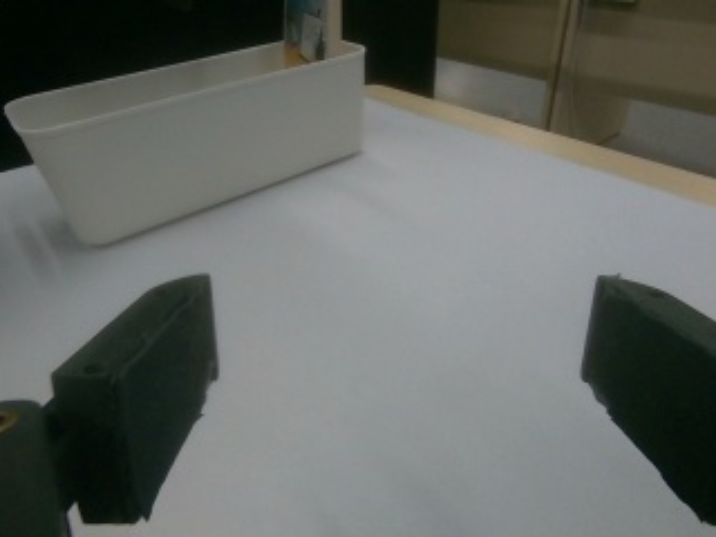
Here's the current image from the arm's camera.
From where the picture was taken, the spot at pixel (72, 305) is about 12.2 inches away.
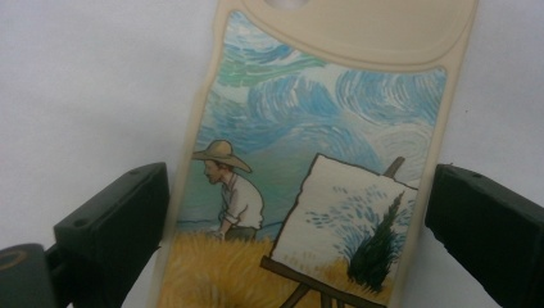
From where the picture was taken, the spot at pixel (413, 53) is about 3.3 inches away.
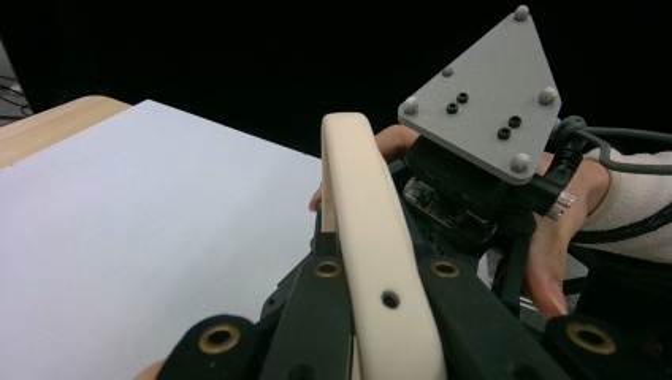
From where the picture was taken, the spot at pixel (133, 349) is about 9.5 inches away.
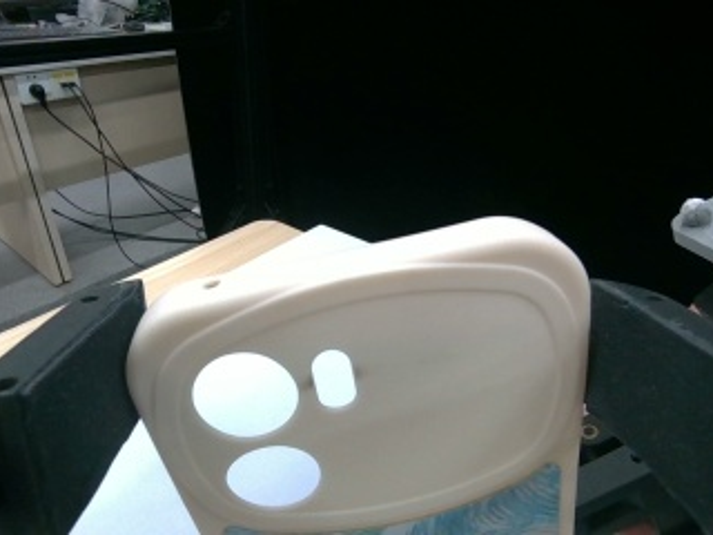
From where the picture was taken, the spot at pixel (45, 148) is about 55.0 inches away.
